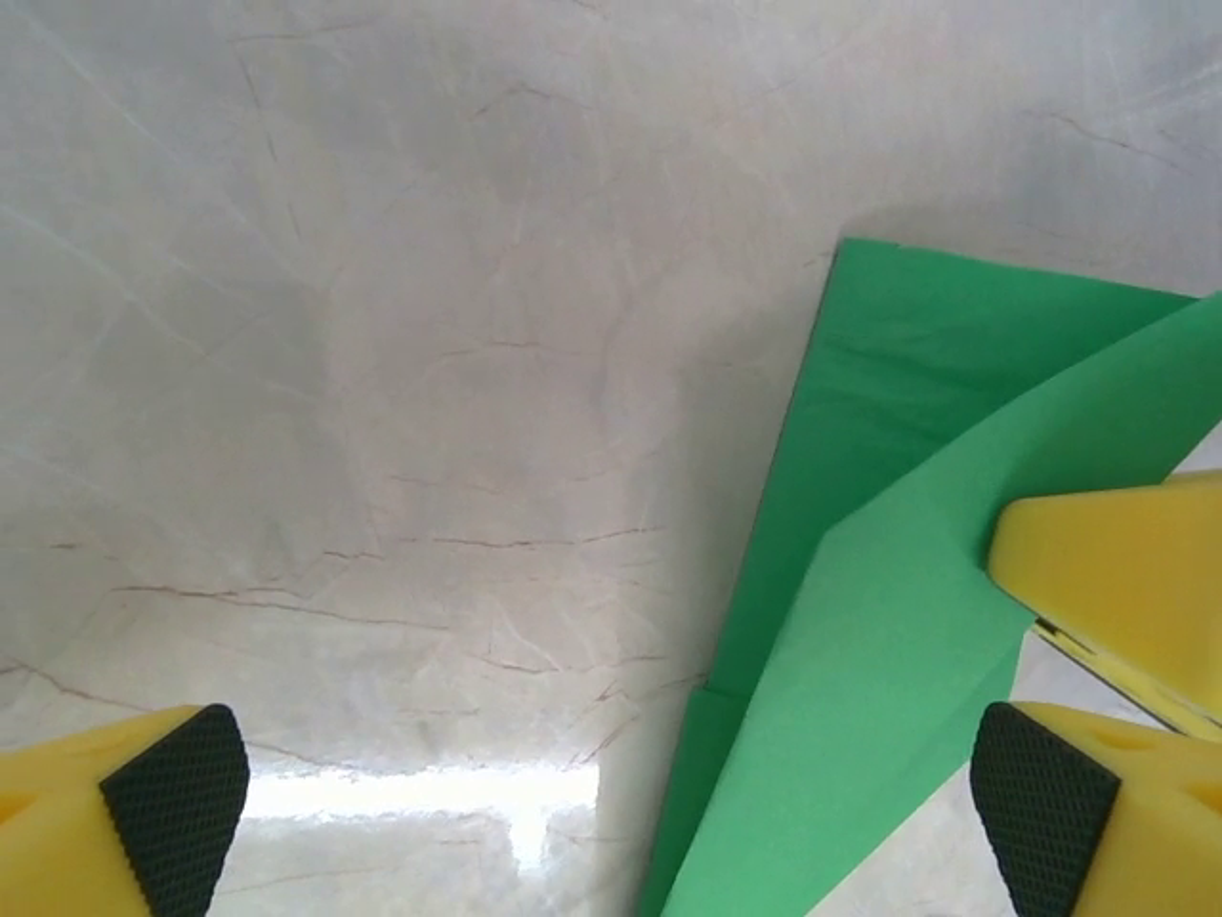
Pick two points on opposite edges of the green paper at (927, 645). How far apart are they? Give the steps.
True size ≈ 13.6 cm
Edge pixels: (858, 860), (1047, 275)
Apparent size = √((1047 - 858)² + (860 - 275)²) = 615 px
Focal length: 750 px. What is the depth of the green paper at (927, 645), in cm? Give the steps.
Distance from the camera = focal length · true size / apparent size = 750 · 13.6 / 615 = 16.6 cm
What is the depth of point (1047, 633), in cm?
15.0
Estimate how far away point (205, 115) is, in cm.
10.3
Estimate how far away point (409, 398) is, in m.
0.12
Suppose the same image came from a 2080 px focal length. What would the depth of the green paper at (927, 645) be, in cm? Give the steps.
Distance from the camera = focal length · true size / apparent size = 2080 · 13.6 / 615 = 46.0 cm
